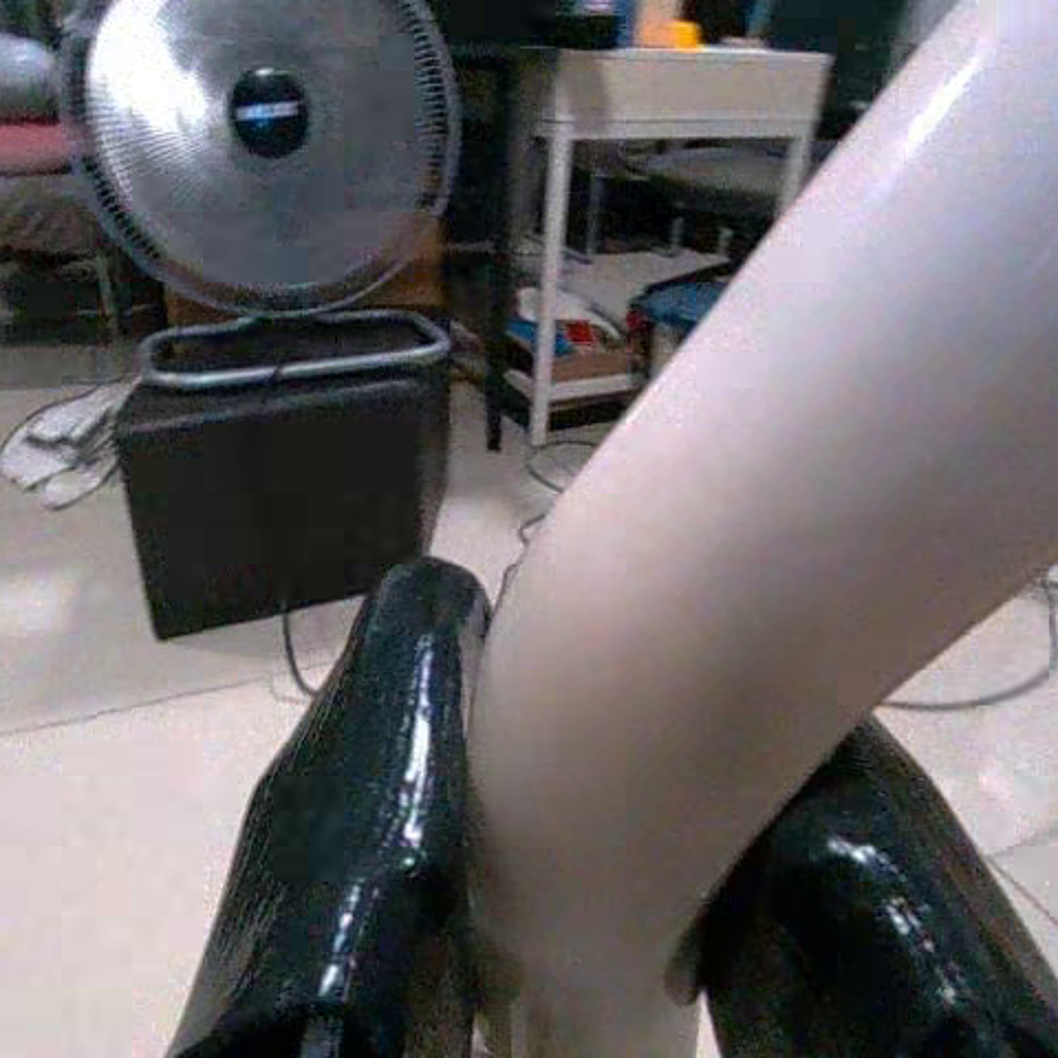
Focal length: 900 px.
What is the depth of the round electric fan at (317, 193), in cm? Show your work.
Physical size ≈ 38.9 cm
Edges: (91, 193), (448, 193)
Apparent size = 448 - 91 = 357 px
Depth = focal length · physical size / apparent size = 900 · 38.9 / 357 = 98.1 cm
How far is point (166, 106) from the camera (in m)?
0.941
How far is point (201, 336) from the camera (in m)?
1.132
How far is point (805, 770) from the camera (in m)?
0.059
